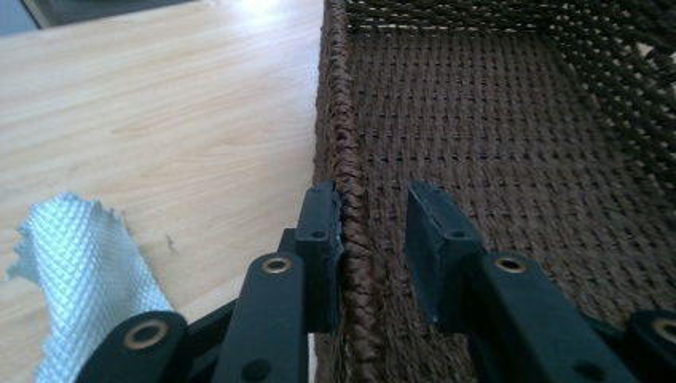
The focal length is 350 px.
<question>Would the silvery textured scrap @ [75, 264] be farther from the viewpoint than pixel [200, 93]?
[1] No [2] Yes</question>
<answer>1</answer>
<question>ok so pixel [168, 214] and pixel [592, 155], which one is further away from the camera in this shot
[1] pixel [168, 214] [2] pixel [592, 155]</question>
<answer>2</answer>
<question>Find which of pixel [595, 74] and pixel [86, 278] lies farther from the camera.
[1] pixel [86, 278] [2] pixel [595, 74]</question>
<answer>2</answer>
<question>depth of pixel [133, 86]
[1] 0.450 m [2] 0.302 m</question>
<answer>2</answer>
<question>For this image, determine the depth of pixel [589, 85].
[1] 0.309 m [2] 0.652 m [3] 1.377 m</question>
<answer>1</answer>
<question>Please compute the straight-line distance between pixel [86, 278] and the silvery textured scrap @ [75, 264]. (in meters)</question>
<answer>0.007 m</answer>
